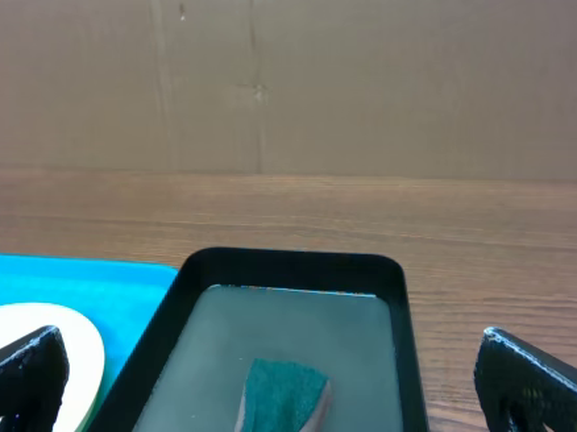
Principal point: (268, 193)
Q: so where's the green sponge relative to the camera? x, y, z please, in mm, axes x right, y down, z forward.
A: [11, 126, 259]
